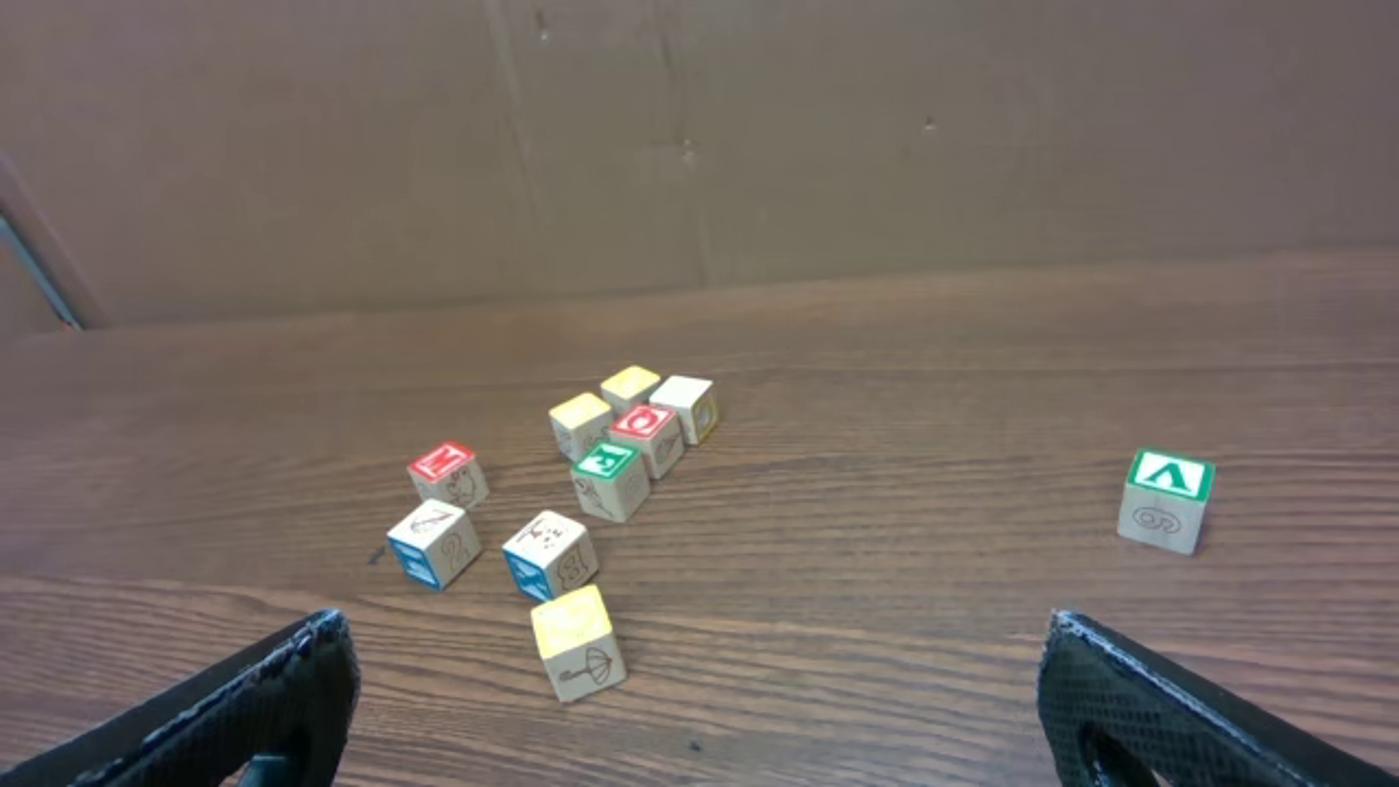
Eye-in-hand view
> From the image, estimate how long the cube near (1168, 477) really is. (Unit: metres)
0.040 m, roughly.
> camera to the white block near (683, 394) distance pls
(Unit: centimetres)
The camera is 43.2 cm from the white block near (683, 394).
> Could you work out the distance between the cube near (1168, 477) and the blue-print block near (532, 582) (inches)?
Roughly 11.4 in in a straight line.
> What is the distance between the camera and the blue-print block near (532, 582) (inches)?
I'd say 13.3 in.
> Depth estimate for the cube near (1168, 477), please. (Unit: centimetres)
It's 30.3 cm away.
